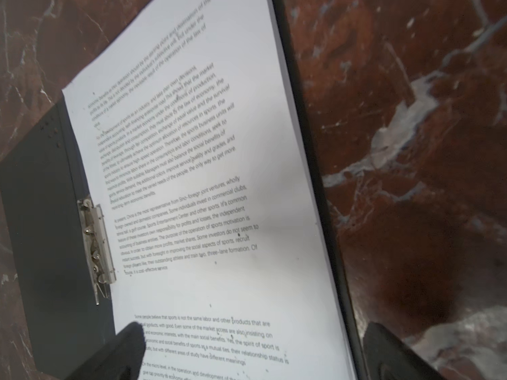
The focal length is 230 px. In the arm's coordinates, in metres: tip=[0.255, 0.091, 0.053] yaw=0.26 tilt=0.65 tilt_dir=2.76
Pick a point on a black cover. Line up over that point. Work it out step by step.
Black cover: at (41, 172)
Where the gripper would land: (287, 290)
Offset right in the picture ~ -0.321 m
Offset up in the picture ~ 0.068 m
Picture right, in the arm's axes = (cos(yaw), sin(yaw)) = (cos(0.26), sin(0.26)) = (0.966, 0.257)
Picture up, in the arm's axes = (-sin(yaw), cos(yaw)) = (-0.257, 0.966)
Move = offset right * picture right + offset up * picture up = -0.321 * (0.966, 0.257) + 0.068 * (-0.257, 0.966) = (-0.328, -0.017) m
Goal = tip + move = (0.255, 0.091) + (-0.328, -0.017) = (-0.073, 0.074) m
Distance to move = sqrt((-0.328)**2 + (-0.017)**2) = 0.328 m
Lined up to begin with (within 0.02 m)? 0.328 >= 0.02, so no
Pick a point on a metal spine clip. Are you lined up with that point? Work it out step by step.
Metal spine clip: at (92, 223)
Where the gripper would land: (287, 290)
Offset right in the picture ~ -0.202 m
Offset up in the picture ~ 0.019 m
Picture right, in the arm's axes = (cos(yaw), sin(yaw)) = (cos(0.26), sin(0.26)) = (0.966, 0.257)
Picture up, in the arm's axes = (-sin(yaw), cos(yaw)) = (-0.257, 0.966)
Move = offset right * picture right + offset up * picture up = -0.202 * (0.966, 0.257) + 0.019 * (-0.257, 0.966) = (-0.200, -0.034) m
Goal = tip + move = (0.255, 0.091) + (-0.200, -0.034) = (0.055, 0.057) m
Distance to move = sqrt((-0.200)**2 + (-0.034)**2) = 0.203 m
Lined up (within 0.02 m)? 0.203 >= 0.02, so no
